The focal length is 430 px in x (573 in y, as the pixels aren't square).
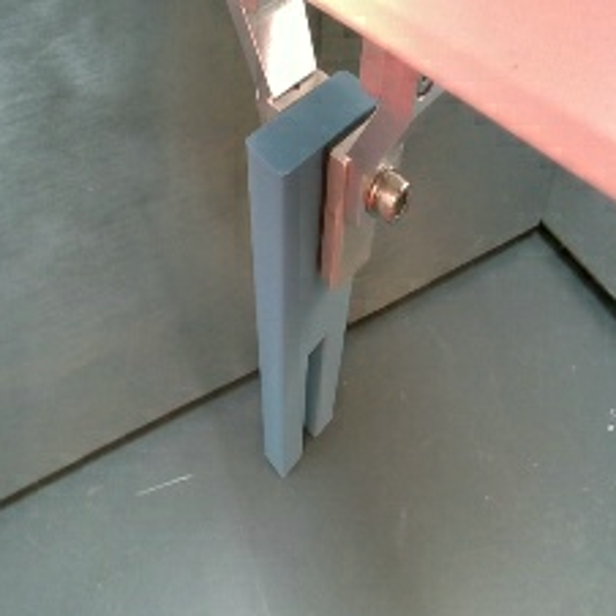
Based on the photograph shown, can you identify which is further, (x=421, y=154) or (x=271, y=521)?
(x=421, y=154)

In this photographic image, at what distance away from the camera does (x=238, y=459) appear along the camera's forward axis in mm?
230

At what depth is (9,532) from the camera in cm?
20.9

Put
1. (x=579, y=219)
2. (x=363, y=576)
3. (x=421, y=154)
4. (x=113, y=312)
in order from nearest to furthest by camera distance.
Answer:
(x=363, y=576)
(x=113, y=312)
(x=421, y=154)
(x=579, y=219)

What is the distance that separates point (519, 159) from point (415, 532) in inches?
7.98

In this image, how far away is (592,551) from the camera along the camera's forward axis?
0.21 meters

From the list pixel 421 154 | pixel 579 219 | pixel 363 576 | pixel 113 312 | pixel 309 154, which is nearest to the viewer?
pixel 309 154

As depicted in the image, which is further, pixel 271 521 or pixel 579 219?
pixel 579 219

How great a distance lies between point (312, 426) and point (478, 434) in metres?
0.09

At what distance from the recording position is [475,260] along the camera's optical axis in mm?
303

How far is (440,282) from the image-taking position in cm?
29.3

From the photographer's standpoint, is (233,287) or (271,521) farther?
(233,287)

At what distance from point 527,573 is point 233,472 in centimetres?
14.9

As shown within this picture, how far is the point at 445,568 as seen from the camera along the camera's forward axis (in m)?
0.20

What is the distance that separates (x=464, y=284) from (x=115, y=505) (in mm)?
237

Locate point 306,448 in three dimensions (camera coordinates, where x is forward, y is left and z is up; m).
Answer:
(0.234, 0.001, -0.058)

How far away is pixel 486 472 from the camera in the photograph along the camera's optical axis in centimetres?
22.7

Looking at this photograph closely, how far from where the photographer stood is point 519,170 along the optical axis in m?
0.30

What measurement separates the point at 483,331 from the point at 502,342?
0.01 meters

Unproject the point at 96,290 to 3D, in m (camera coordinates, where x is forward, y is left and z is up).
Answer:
(0.218, 0.110, 0.007)

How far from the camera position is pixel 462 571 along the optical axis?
0.20 metres

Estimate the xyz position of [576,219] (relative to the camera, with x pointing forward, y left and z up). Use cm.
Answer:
(29.6, -18.2, 4.5)

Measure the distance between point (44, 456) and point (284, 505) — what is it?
12.8 cm
